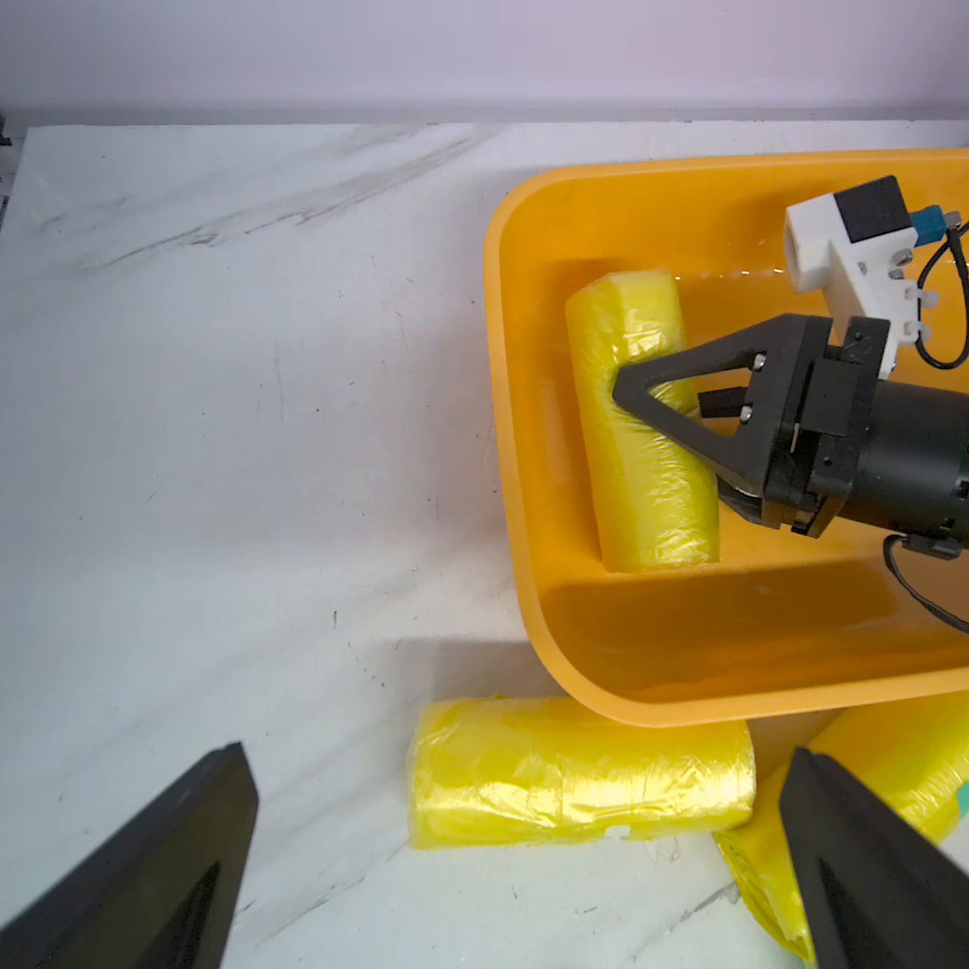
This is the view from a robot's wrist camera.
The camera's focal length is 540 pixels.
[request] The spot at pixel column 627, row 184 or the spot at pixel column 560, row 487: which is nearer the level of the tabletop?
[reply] The spot at pixel column 560, row 487
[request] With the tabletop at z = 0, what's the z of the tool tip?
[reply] 6.8 inches
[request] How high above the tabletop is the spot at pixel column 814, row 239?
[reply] 3.3 inches
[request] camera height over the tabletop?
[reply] 10.9 inches
